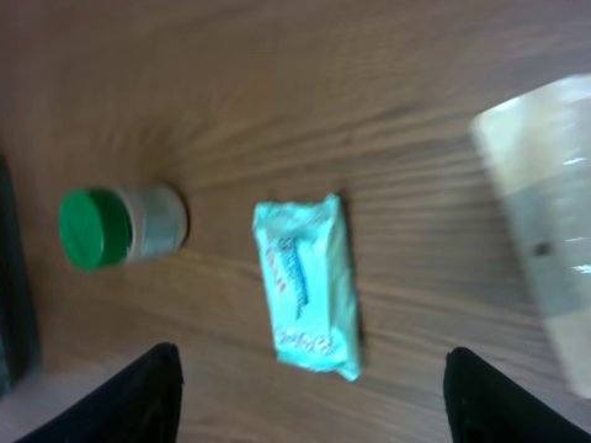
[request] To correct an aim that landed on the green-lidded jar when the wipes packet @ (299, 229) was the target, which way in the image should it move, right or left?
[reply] right
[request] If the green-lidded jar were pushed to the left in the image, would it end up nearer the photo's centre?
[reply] no
